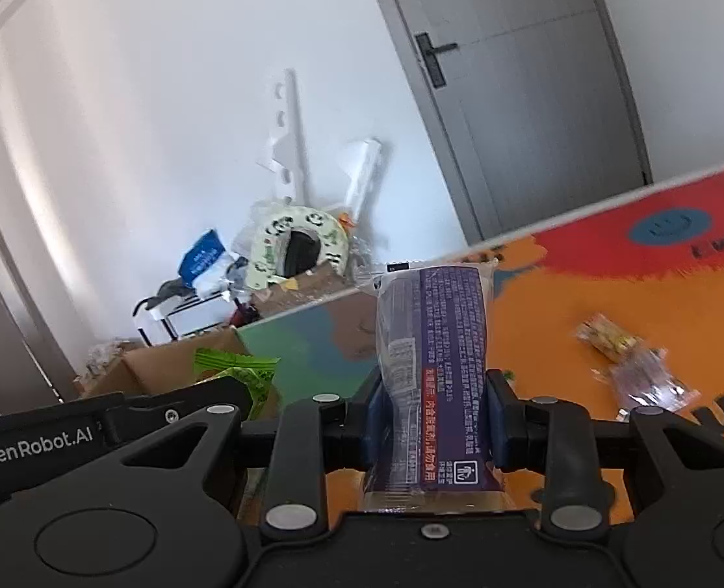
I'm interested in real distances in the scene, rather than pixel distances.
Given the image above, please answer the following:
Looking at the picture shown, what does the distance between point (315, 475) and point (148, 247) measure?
8.042ft

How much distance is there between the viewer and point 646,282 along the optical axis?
1.193 feet

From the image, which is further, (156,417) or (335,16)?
(335,16)

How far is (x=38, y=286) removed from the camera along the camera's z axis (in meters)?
2.376

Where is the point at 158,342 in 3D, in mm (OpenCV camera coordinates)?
(-1043, 253, 2328)

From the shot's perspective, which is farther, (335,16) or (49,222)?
(49,222)

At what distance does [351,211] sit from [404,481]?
1.817m

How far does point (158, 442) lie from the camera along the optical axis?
82 millimetres

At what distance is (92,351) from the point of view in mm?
2459

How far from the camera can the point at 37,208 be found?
2.281 meters

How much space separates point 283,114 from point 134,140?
30.60 inches

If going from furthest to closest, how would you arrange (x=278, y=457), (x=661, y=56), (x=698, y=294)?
(x=661, y=56) > (x=698, y=294) > (x=278, y=457)

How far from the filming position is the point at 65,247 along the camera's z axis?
2.357 meters

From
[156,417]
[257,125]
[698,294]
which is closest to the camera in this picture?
[156,417]

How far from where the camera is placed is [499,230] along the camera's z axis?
6.504ft

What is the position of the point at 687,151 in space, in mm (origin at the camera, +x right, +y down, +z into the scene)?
(1085, -477, 1320)

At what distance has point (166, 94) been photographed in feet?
6.294

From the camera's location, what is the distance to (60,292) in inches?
97.50

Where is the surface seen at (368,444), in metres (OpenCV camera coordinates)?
(0.001, 0.031, 0.098)

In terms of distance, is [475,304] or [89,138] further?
[89,138]

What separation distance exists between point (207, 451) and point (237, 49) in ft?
6.791

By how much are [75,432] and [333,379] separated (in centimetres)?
35.2

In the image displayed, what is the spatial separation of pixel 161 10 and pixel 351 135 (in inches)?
42.14
